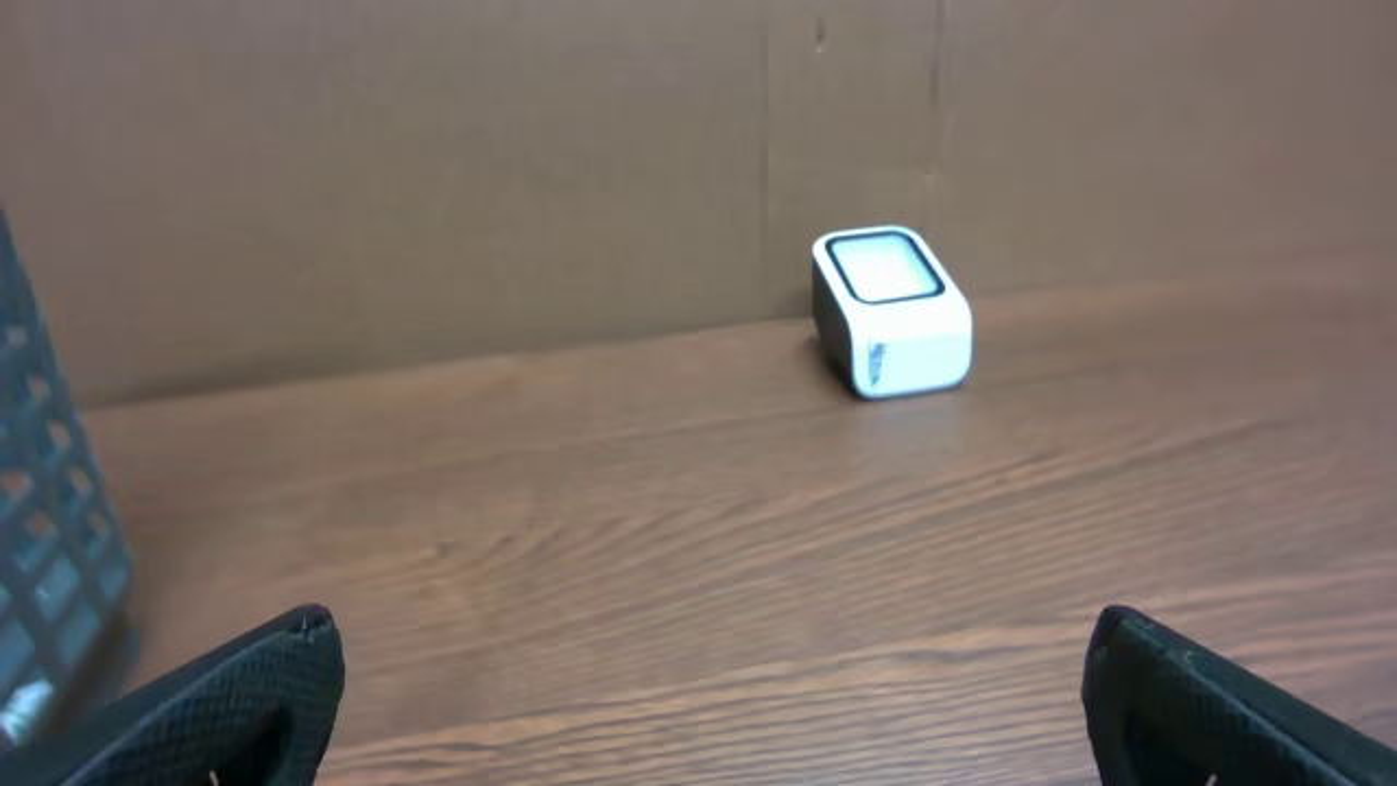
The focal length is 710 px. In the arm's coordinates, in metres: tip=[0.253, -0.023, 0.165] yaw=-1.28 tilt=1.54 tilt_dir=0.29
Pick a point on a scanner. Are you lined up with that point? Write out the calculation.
Scanner: at (893, 311)
Going straight down, the gripper lands: below the picture
Gap right in the picture ≈ 0.130 m
Gap up in the picture ≈ 0.396 m
Picture right, in the arm's axes = (cos(yaw), sin(yaw)) = (cos(-1.28), sin(-1.28)) = (0.287, -0.958)
Picture up, in the arm's axes = (-sin(yaw), cos(yaw)) = (0.958, 0.287)
Move = gap right × picture right + gap up × picture up = 0.130 × (0.287, -0.958) + 0.396 × (0.958, 0.287) = (0.417, -0.011) m
Goal = tip + move = (0.253, -0.023) + (0.417, -0.011) = (0.670, -0.034) m
Length of the move = √(0.417² + (-0.011)²) = 0.417 m
Lined up (within 0.02 m)? 0.417 ≥ 0.02, so no
